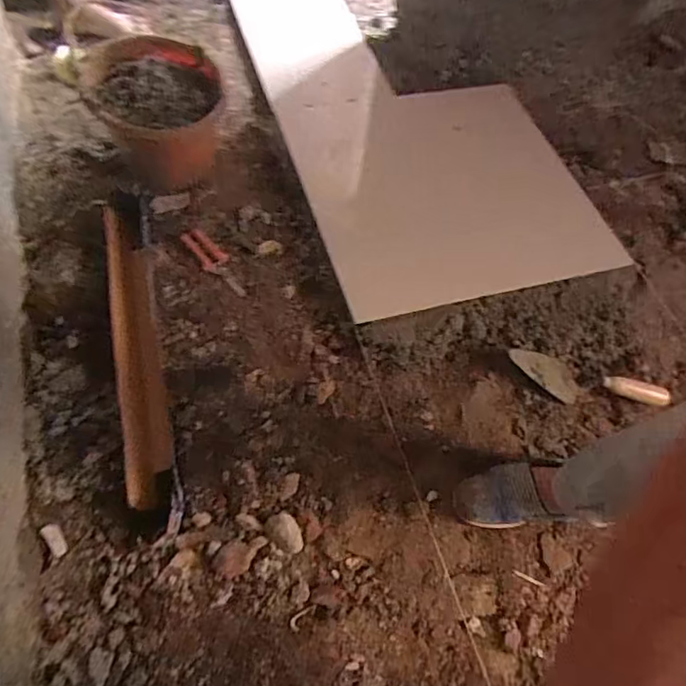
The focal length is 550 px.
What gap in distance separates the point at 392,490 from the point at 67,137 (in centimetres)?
112.7

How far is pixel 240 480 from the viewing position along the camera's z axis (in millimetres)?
887

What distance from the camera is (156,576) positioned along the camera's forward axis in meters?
0.81

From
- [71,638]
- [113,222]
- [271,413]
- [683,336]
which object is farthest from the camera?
[113,222]

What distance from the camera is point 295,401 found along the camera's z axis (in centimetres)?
96.2

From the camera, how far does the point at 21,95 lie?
1.38m

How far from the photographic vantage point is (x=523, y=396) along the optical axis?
0.98 metres

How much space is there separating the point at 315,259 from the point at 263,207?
0.19m

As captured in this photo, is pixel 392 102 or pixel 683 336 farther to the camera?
pixel 392 102

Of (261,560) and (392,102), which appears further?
(392,102)

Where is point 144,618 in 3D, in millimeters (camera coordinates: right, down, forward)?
(-280, 389, 779)

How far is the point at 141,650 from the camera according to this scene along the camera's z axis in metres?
0.76

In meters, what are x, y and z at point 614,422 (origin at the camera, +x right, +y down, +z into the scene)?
(0.471, 0.137, 0.957)

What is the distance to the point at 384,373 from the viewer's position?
0.99 m

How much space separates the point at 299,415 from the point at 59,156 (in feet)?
2.90

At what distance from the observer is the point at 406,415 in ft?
3.15

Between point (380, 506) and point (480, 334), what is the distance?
36.7 centimetres

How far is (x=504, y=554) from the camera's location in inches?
33.02

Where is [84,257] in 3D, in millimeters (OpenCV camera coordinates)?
(-522, -173, 1116)

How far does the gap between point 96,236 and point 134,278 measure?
0.14 meters

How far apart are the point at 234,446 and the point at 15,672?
405 mm

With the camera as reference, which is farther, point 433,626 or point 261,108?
point 261,108

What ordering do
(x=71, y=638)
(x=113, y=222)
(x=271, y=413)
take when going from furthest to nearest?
(x=113, y=222) > (x=271, y=413) > (x=71, y=638)
